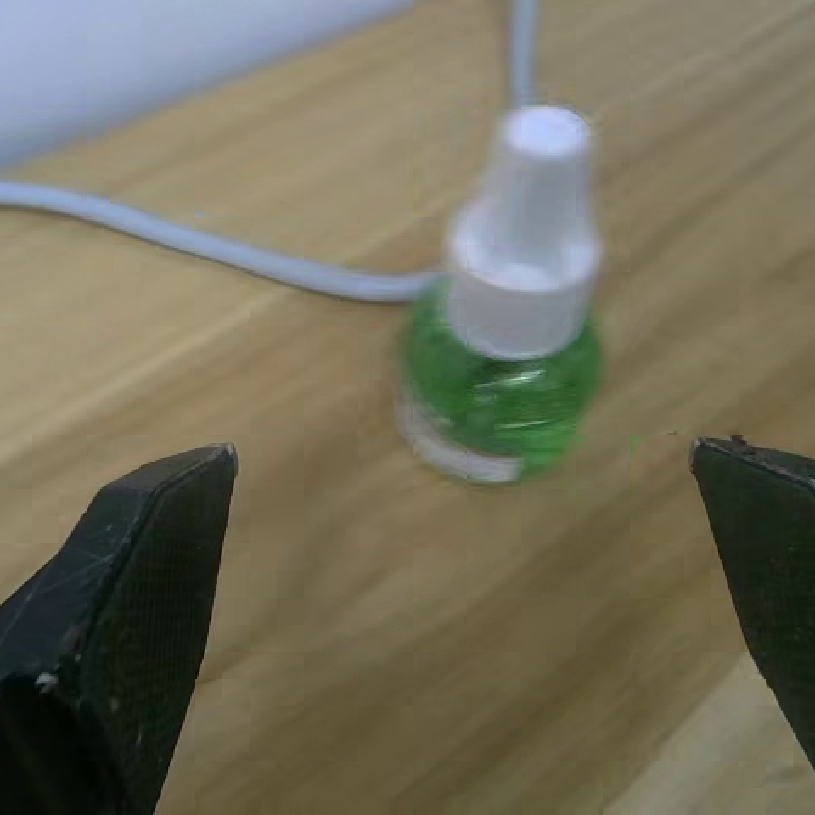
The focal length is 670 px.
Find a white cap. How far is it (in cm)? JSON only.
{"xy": [523, 247], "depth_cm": 10.9}
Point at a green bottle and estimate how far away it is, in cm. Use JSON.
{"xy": [501, 352], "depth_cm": 12.5}
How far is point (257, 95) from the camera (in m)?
0.255
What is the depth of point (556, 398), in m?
0.136
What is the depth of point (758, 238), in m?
0.220
